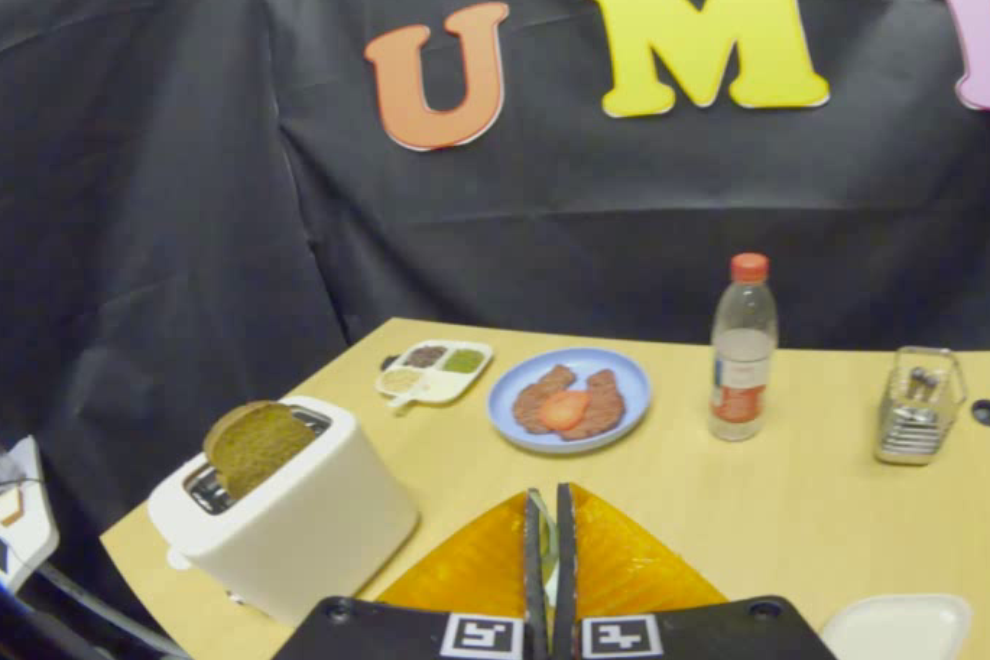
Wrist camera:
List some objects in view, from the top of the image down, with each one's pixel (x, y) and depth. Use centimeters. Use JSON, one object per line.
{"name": "orange letter U", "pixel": [406, 116], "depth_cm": 83.7}
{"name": "clear plastic bottle", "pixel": [745, 330], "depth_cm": 42.2}
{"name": "blue plate", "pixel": [633, 381], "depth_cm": 58.9}
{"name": "white divided sauce dish", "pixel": [434, 384], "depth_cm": 66.6}
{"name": "metal grater", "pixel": [922, 399], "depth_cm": 35.3}
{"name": "brown steak", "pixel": [606, 407], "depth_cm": 54.8}
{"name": "bread slice", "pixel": [250, 442], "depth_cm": 28.7}
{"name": "white toaster", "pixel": [324, 522], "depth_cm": 29.1}

